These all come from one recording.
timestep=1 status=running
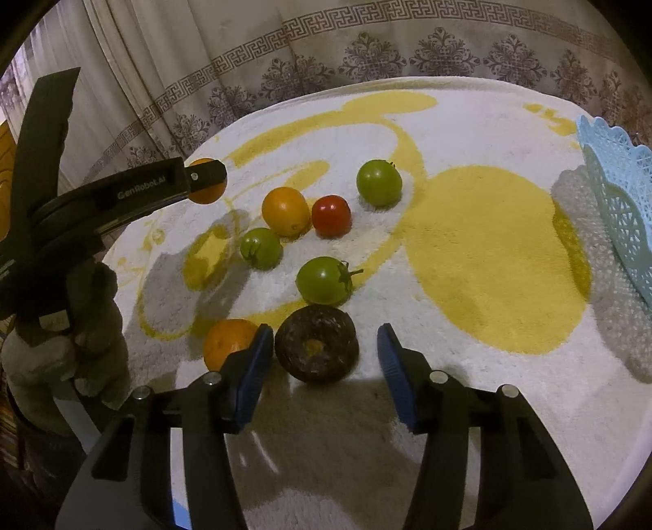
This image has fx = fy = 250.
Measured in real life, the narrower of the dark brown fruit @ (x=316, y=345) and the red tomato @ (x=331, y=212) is the red tomato.
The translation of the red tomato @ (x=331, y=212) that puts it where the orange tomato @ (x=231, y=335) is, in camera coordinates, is 0.052 meters left, 0.072 meters down and 0.048 meters back.
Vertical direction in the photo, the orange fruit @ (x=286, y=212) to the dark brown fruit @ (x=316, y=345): down.
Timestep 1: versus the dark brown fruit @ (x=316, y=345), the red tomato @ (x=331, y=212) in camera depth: farther
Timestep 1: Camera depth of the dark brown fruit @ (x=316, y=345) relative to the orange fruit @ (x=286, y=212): closer.
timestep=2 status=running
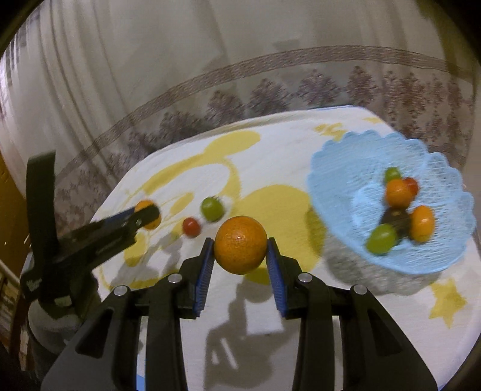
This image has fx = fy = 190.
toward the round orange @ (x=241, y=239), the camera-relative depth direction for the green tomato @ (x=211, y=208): closer
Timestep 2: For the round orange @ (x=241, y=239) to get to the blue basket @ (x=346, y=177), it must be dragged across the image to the right.
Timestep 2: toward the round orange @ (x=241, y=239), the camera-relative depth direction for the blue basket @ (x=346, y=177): closer
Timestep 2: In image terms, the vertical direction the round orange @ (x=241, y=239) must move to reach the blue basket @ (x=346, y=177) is up.
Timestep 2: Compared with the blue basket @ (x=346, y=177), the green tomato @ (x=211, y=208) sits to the left in the photo.
